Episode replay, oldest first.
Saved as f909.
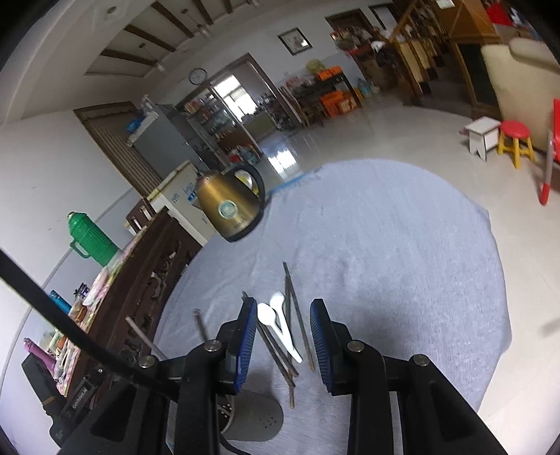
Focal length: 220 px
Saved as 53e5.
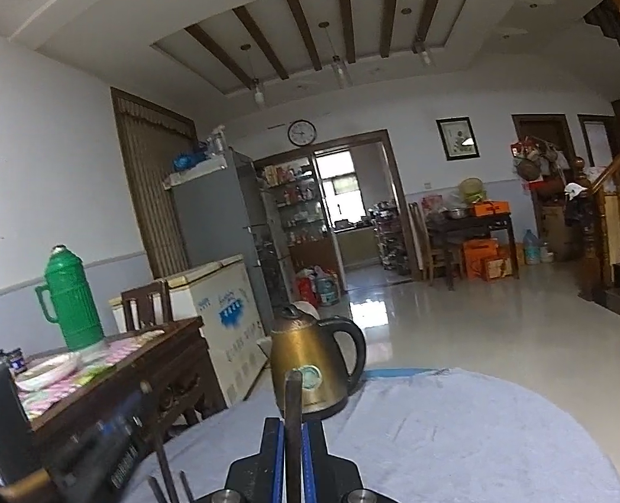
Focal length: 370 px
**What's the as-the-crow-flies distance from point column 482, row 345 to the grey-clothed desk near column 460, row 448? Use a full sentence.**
The grey-clothed desk near column 460, row 448 lies at a distance from point column 482, row 345 of about 2.00 m.

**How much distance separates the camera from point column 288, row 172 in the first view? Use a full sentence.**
The camera depth at point column 288, row 172 in the first view is 2.77 m.

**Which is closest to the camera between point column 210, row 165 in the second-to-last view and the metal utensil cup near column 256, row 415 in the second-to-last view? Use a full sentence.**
Of point column 210, row 165 in the second-to-last view and the metal utensil cup near column 256, row 415 in the second-to-last view, the camera is closer to the metal utensil cup near column 256, row 415 in the second-to-last view.

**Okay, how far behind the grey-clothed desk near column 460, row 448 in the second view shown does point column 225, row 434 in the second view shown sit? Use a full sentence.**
With the grey-clothed desk near column 460, row 448 in the second view shown set to zero depth, point column 225, row 434 in the second view shown sits at 0.21 m.

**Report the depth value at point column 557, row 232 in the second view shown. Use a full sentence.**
The camera sees point column 557, row 232 in the second view shown at a depth of 4.01 m.

